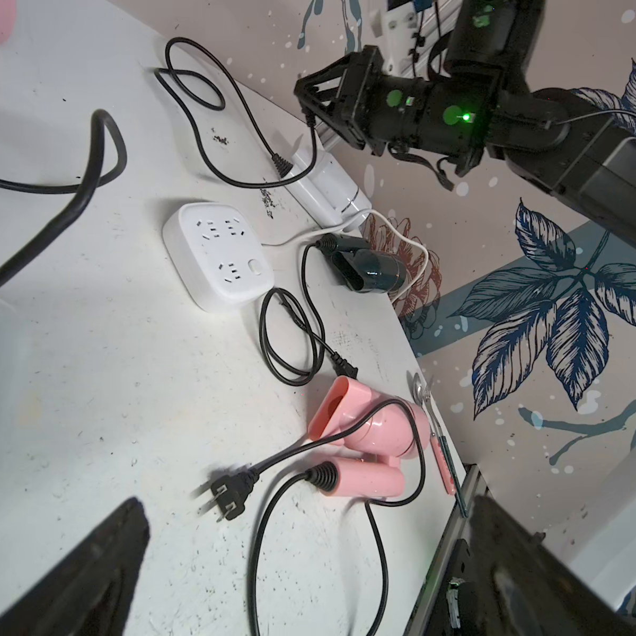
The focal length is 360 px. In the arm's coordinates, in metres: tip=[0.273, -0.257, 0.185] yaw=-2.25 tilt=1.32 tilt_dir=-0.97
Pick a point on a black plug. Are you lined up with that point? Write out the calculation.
Black plug: at (231, 488)
Where the gripper would land if it went straight down: (56, 577)
Offset right in the picture ≈ 0.088 m
Offset up in the picture ≈ 0.055 m
Picture right, in the arm's axes = (cos(yaw), sin(yaw)) = (cos(-2.25), sin(-2.25)) = (-0.628, -0.778)
Picture up, in the arm's axes = (-sin(yaw), cos(yaw)) = (0.778, -0.628)
Move = offset right × picture right + offset up × picture up = 0.088 × (-0.628, -0.778) + 0.055 × (0.778, -0.628) = (-0.012, -0.103) m
Goal = tip + move = (0.273, -0.257) + (-0.012, -0.103) = (0.261, -0.360) m
Length of the move = √((-0.012)² + (-0.103)²) = 0.104 m
Lined up (within 0.02 m)? 0.104 ≥ 0.02, so no
